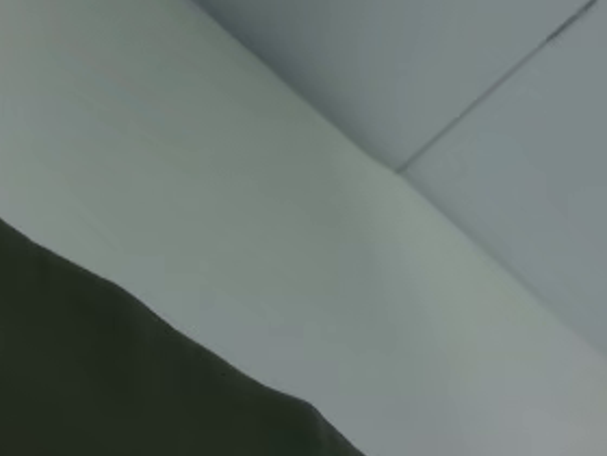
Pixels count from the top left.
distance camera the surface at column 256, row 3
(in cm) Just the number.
91.4
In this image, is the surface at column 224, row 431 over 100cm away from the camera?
No
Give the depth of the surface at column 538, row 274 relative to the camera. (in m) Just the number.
1.099
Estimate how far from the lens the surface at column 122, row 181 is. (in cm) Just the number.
54.3
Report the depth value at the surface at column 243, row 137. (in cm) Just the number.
74.0
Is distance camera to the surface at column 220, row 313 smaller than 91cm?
Yes
